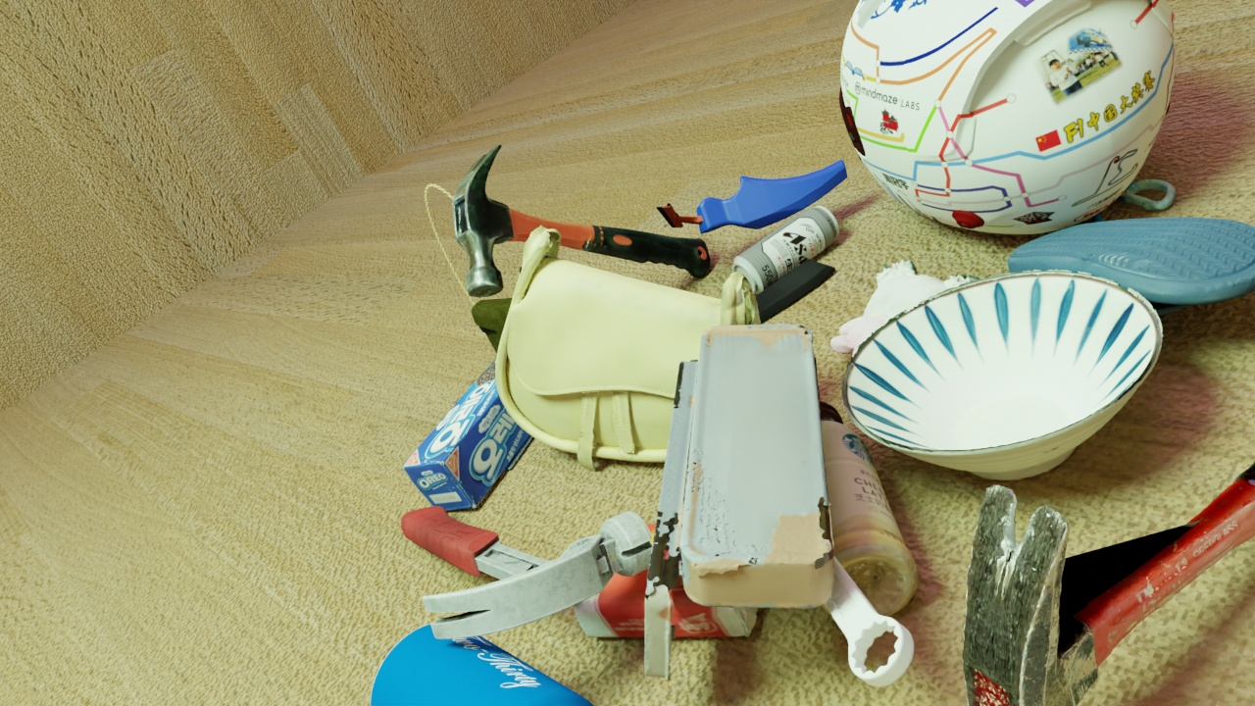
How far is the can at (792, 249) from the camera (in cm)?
87.9
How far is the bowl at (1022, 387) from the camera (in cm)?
54.4
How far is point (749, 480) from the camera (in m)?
0.47
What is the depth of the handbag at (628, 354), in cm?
70.3
